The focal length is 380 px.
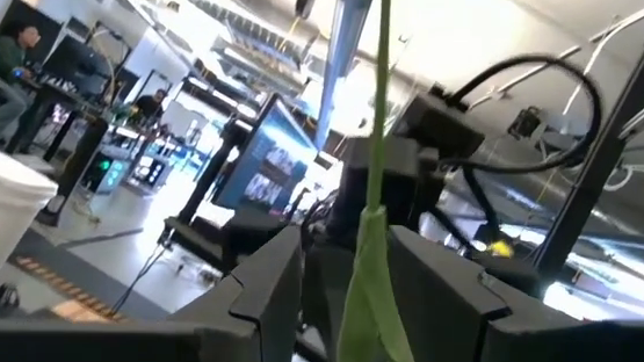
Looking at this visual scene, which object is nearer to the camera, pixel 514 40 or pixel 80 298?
pixel 80 298

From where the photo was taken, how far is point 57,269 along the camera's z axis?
232.6cm

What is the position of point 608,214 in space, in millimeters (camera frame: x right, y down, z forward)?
(2988, 346, 3996)

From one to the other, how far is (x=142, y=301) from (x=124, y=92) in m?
2.99

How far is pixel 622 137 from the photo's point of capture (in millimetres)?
649

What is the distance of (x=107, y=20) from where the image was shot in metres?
4.82

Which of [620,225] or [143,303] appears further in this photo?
[620,225]

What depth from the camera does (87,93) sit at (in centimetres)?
361.8

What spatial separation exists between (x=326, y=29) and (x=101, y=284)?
315.9 cm

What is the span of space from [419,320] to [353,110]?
4.88 metres

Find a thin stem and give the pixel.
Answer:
(381, 109)

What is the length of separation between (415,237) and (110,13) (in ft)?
19.51

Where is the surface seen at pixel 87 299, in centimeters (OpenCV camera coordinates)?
(-142.6, 72.4, 221.2)

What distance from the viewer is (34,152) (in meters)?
3.73

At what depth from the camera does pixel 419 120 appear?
0.26 metres

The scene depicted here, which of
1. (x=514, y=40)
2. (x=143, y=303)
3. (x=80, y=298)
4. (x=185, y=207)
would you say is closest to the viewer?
(x=185, y=207)

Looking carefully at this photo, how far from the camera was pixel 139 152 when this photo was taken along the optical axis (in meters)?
5.07

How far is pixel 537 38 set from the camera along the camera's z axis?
2752 mm
